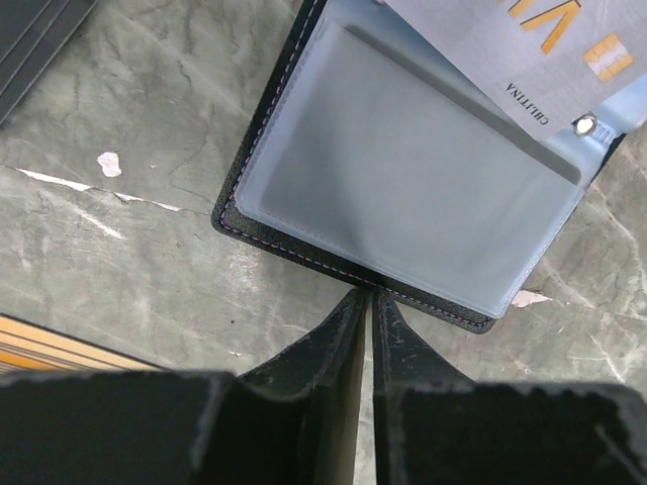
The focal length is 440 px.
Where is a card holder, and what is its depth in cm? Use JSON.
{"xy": [391, 187], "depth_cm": 12.4}
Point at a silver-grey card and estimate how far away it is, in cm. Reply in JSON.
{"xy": [549, 55], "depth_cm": 10.8}
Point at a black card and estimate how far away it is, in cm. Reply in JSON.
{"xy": [67, 24], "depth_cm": 10.0}
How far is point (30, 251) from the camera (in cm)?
12.8
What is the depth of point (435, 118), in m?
0.118
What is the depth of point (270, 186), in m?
0.116
